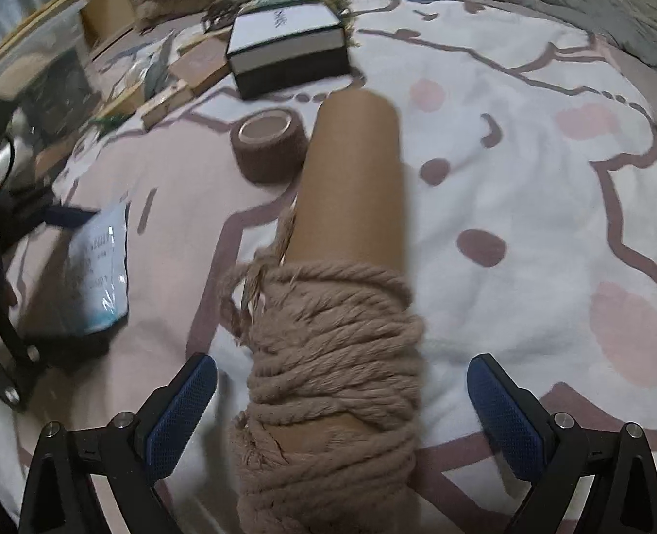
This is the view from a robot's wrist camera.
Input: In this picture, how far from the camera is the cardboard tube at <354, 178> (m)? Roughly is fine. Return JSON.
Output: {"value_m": 0.10}
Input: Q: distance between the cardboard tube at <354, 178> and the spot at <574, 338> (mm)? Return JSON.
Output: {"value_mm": 114}
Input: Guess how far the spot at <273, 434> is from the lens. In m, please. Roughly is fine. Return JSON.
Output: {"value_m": 0.07}
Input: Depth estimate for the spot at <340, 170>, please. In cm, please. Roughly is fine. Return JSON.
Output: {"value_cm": 10}
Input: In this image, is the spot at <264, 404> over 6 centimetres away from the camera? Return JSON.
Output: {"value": true}
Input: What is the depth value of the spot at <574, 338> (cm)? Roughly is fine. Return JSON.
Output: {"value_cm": 9}
